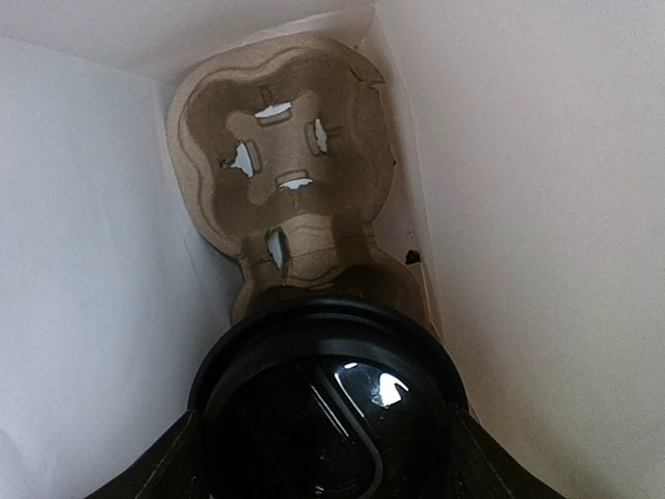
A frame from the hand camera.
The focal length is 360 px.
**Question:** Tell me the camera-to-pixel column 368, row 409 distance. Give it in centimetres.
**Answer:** 8.7 centimetres

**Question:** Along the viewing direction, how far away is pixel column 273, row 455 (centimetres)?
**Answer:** 8.8 centimetres

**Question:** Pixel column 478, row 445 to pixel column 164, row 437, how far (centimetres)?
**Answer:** 7.7 centimetres

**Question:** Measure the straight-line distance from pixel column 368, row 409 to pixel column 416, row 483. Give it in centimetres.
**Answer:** 2.9 centimetres

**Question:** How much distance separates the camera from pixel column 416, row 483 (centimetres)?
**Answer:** 8.4 centimetres

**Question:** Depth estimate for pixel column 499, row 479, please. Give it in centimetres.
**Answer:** 5.8 centimetres

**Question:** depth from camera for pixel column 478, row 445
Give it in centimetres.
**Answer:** 7.1 centimetres

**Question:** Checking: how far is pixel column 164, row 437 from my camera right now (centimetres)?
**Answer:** 7.4 centimetres

